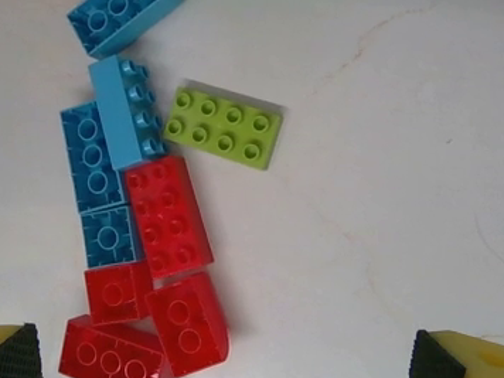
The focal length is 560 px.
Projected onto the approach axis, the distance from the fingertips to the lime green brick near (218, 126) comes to 0.219 m.
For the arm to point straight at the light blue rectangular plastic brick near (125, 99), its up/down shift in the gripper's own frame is 0.039 m down.
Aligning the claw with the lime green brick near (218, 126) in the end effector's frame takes 0.003 m to the left and 0.054 m down.
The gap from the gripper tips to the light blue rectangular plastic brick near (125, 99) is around 0.232 m.
